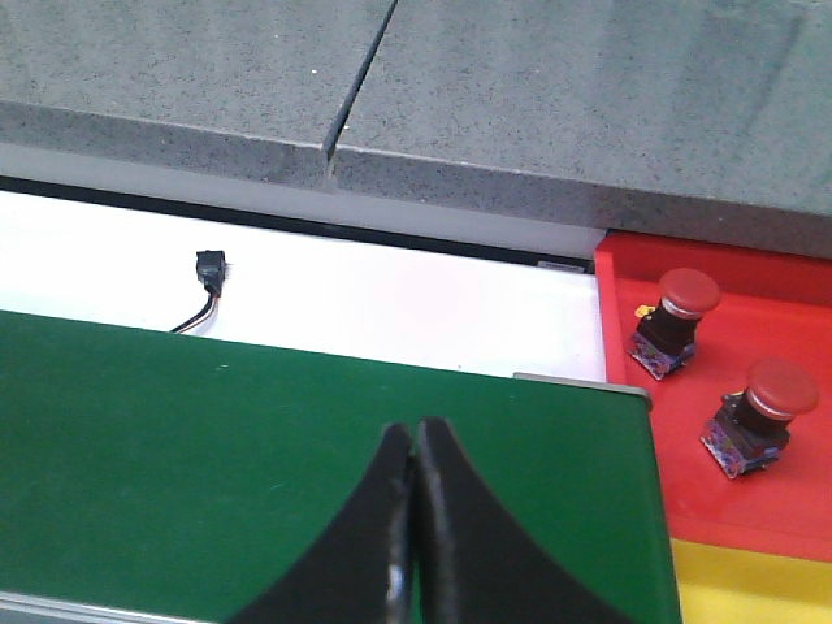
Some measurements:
Operator: What is the forward (approach-axis) distance from the jaw tips to the red tray at <767, 507>, in cm?
Robot: 22.3
Operator: The red tray at <767, 507>, relative to the gripper: left side or right side?
Robot: right
Operator: Relative to where the hand is now, is the yellow tray at <754, 584> left or right?
Robot: right
Operator: Estimate the straight-line distance from the gripper tips to the green belt at <195, 441>. (in cm)
Robot: 23.7
Operator: Self-check: in my camera frame, up or down to aim at the red tray at <767, 507>?
Robot: down
Operator: Self-check: in my camera frame, up or down to aim at the yellow tray at <754, 584>?
Robot: down
Operator: Would the hand remain short of the yellow tray at <754, 584> following a 10 centimeters forward move along its axis?
Robot: yes
